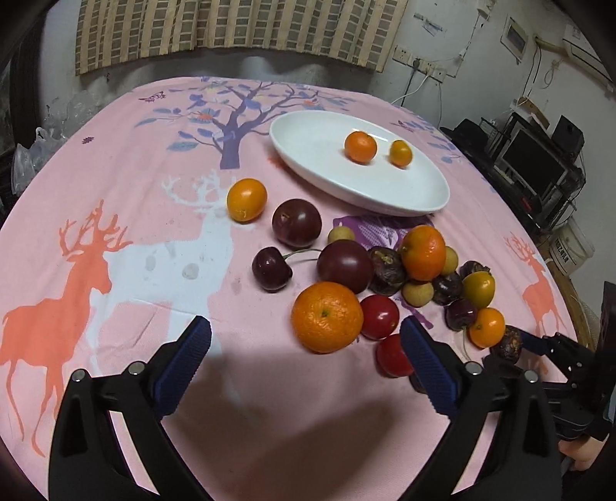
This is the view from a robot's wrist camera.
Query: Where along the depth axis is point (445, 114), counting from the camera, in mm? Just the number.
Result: 1030
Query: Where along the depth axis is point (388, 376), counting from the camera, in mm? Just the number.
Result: 141
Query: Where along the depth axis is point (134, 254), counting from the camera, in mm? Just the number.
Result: 155
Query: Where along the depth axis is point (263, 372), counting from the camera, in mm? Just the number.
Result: 131
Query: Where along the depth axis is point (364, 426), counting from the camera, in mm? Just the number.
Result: 116
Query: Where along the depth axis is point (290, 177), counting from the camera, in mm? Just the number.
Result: 252
